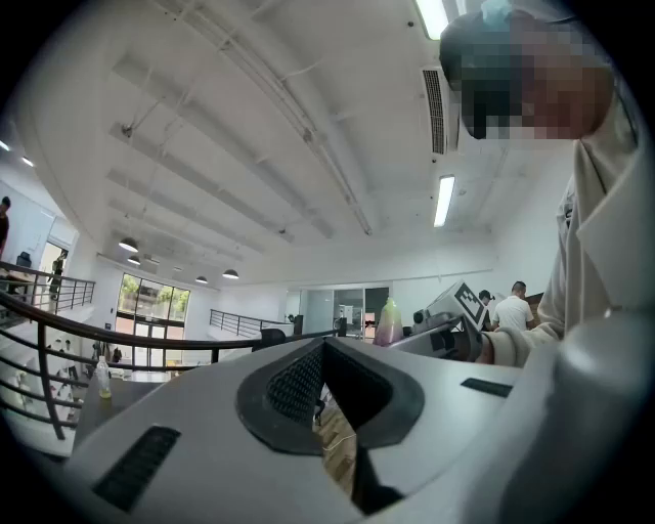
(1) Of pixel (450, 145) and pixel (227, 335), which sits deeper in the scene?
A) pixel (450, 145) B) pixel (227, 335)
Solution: B) pixel (227, 335)
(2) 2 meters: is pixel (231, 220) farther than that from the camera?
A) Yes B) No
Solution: A) Yes
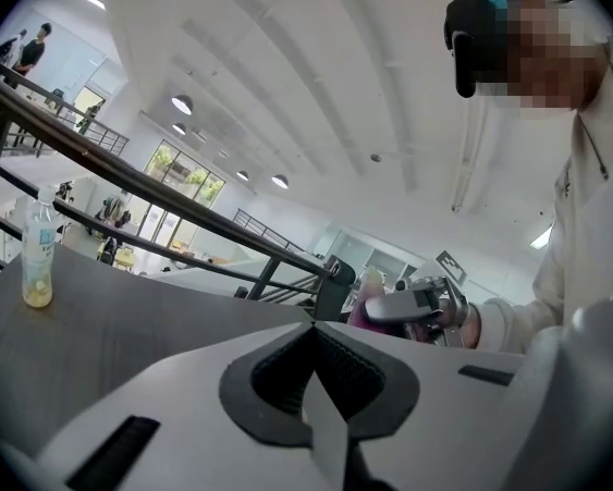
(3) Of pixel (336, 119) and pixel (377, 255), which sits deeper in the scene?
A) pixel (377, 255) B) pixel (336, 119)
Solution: A) pixel (377, 255)
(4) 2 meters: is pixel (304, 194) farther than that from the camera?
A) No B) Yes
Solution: B) Yes
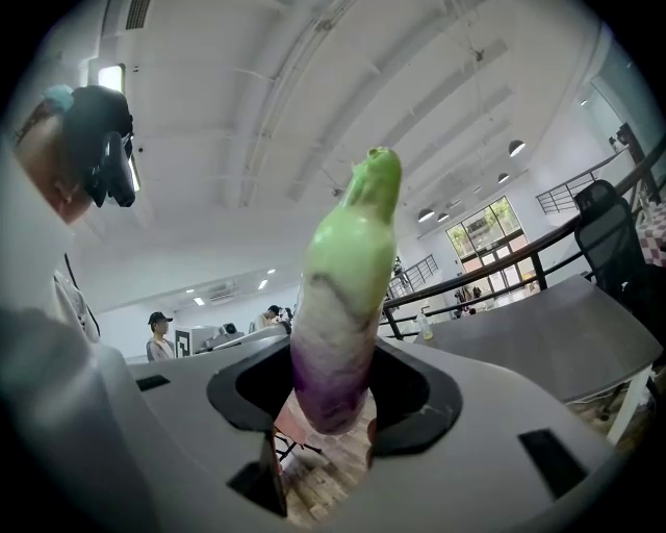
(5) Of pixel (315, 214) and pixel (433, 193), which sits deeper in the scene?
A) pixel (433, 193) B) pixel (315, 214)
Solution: A) pixel (433, 193)
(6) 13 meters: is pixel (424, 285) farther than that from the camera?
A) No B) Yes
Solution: A) No
